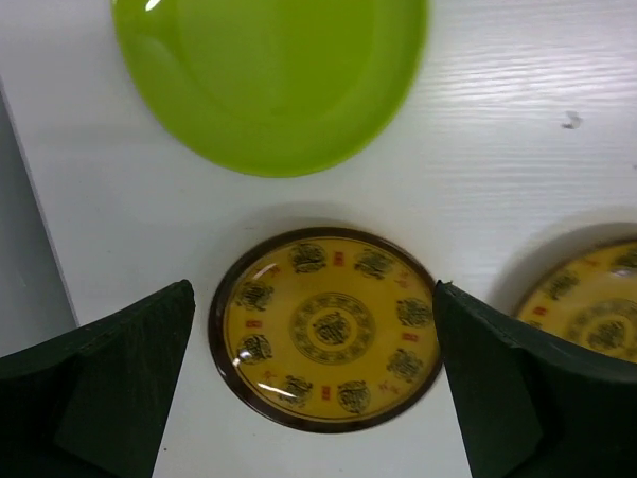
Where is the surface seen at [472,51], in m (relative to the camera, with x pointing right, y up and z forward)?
(0.079, 0.097, 0.211)

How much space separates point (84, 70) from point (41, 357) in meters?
0.197

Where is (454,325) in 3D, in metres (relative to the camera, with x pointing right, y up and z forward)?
(0.041, -0.026, 0.124)

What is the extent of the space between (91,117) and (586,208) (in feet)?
0.946

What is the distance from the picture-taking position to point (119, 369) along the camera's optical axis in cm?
9.9

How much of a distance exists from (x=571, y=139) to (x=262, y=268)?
191 millimetres

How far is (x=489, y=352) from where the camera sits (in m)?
0.097

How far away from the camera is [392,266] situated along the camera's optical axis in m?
0.250

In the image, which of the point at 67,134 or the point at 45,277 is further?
the point at 45,277

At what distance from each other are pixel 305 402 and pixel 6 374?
0.789ft

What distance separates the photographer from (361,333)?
10.70 inches

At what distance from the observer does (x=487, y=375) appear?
98mm

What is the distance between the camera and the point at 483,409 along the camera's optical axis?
10.1 cm

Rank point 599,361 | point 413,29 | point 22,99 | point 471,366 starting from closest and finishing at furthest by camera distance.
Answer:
point 599,361 → point 471,366 → point 413,29 → point 22,99

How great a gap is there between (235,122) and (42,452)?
0.181 m

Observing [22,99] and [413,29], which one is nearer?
[413,29]

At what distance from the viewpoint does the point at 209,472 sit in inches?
12.92

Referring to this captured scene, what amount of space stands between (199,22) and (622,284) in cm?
28.5

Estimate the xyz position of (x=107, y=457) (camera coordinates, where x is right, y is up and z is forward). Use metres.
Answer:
(-0.048, -0.049, 0.094)

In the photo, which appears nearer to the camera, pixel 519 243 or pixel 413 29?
pixel 413 29

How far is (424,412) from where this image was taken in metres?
0.295

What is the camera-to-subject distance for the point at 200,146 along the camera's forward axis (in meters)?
0.225

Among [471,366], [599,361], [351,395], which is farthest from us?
[351,395]
